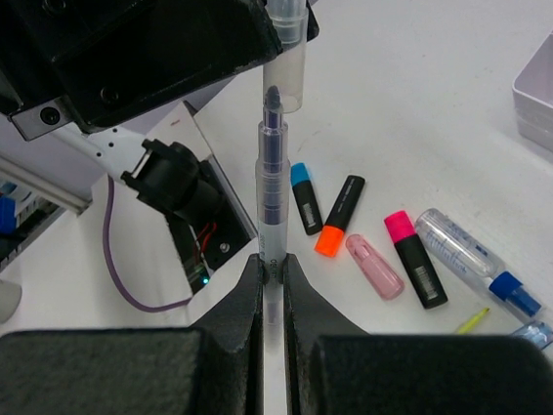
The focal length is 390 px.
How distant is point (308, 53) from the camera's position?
0.645 metres

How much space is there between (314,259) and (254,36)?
39.7 centimetres

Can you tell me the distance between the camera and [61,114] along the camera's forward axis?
0.430 ft

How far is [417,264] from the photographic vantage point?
1.247 feet

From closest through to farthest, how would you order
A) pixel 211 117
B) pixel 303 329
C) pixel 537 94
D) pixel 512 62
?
pixel 303 329, pixel 537 94, pixel 512 62, pixel 211 117

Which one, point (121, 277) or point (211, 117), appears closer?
point (121, 277)

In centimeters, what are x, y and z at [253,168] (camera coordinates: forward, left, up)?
(59.1, 3.5, 6.0)

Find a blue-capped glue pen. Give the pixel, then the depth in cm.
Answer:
[467, 259], 34.6 cm

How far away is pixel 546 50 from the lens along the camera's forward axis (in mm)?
338

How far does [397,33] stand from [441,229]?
33.4 cm

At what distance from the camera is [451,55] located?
19.26 inches

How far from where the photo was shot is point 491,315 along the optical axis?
33.8cm

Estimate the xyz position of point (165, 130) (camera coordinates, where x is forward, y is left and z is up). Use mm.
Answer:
(758, 219, 152)

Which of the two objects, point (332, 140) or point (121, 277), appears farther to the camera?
point (121, 277)

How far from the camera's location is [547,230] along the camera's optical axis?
346 mm

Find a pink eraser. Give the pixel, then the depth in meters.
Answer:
[374, 266], 0.403 meters

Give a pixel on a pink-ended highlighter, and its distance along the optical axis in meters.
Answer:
[415, 257], 0.383 meters

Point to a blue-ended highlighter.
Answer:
(303, 195)

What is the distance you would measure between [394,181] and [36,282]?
0.721m

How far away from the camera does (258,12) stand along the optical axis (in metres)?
0.077

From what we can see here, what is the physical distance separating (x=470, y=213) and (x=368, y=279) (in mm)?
124

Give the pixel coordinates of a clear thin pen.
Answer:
(272, 187)
